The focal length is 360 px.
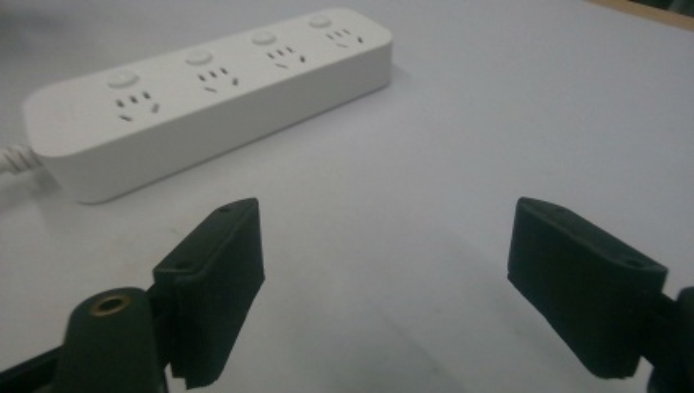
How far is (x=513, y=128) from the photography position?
0.217 meters

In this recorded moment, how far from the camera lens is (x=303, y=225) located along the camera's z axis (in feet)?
0.547

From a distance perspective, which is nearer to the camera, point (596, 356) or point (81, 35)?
point (596, 356)

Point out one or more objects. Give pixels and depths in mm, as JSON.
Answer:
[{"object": "power strip", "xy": [205, 90], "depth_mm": 182}]

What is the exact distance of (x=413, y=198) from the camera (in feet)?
0.584

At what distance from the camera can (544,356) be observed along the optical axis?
0.424 feet

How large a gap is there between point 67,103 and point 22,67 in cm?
13.5

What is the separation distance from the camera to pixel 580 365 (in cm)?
12.7

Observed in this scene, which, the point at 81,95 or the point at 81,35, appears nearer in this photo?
the point at 81,95

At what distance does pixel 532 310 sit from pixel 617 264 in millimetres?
85

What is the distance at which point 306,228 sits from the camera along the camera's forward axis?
165 millimetres

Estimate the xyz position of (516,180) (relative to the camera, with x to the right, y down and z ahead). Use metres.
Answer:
(0.091, -0.009, 0.188)

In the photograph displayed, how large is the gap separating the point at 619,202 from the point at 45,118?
11.21 inches

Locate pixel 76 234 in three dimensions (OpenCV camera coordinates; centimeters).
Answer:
(-12.3, 1.7, 16.1)

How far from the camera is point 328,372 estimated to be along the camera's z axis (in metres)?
0.125

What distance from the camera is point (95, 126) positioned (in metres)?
0.163

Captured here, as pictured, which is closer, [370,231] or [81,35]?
[370,231]

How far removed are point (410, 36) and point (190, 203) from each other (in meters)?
0.226
